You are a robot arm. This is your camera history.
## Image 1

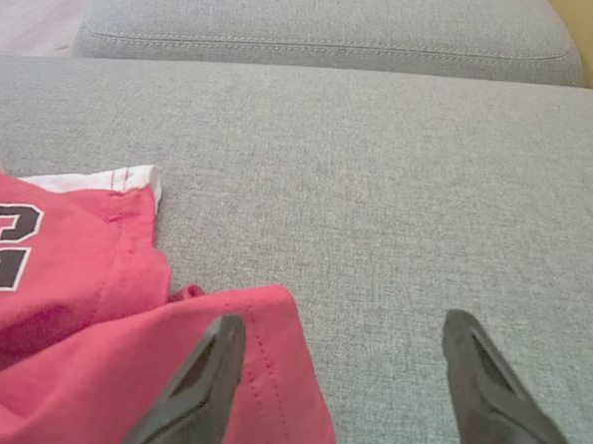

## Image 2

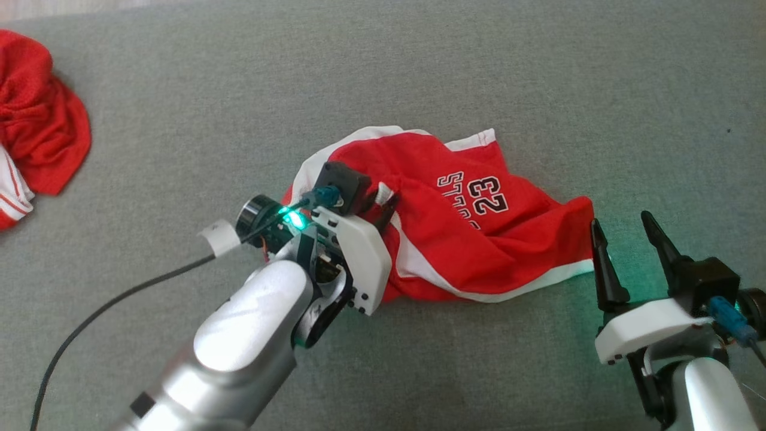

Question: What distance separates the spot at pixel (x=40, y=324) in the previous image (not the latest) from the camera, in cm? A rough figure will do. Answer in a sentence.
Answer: The estimated depth of the spot at pixel (x=40, y=324) in the previous image (not the latest) from the camera is 14 cm.

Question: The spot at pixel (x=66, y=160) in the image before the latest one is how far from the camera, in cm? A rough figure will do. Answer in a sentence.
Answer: The spot at pixel (x=66, y=160) in the image before the latest one is at a depth of 25 cm.

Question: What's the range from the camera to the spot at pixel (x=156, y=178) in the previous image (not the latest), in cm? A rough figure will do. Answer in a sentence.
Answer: Along the camera's viewing axis, the spot at pixel (x=156, y=178) in the previous image (not the latest) is 23 cm out.

